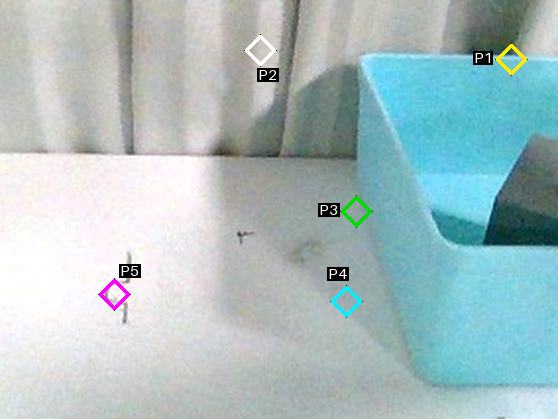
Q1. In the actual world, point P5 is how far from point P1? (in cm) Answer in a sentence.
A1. The distance from point P5 to point P1 is 33.2 cm.

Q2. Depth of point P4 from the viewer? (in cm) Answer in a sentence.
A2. Point P4 sits 50.9 cm from the camera.

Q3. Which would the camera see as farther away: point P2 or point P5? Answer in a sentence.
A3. Comparing point P2 with point P5, the object at greater depth is point P2.

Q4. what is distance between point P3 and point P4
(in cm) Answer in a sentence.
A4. Taking depth into account, point P3 and point P4 are 10.1 cm apart.

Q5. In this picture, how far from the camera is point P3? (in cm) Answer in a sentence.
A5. In camera coordinates, point P3 has a depth of 59.1 cm.

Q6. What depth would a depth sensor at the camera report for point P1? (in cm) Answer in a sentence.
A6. The range from the camera to point P1 is 58.8 cm.

